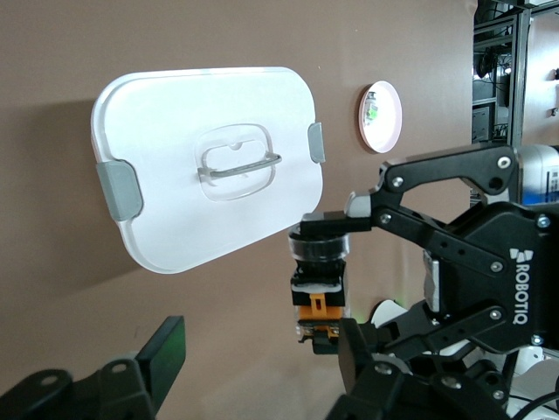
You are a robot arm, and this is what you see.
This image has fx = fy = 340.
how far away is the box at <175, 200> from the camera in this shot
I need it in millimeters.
Its depth is about 409 mm.
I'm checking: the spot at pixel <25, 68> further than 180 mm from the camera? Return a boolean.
true
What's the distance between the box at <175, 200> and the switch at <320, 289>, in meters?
approx 0.278 m
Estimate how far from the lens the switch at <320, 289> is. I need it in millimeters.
Roughly 182 mm from the viewpoint.
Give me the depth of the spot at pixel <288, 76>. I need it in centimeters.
Depth: 50.0 cm.
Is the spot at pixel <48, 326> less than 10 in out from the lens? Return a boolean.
false
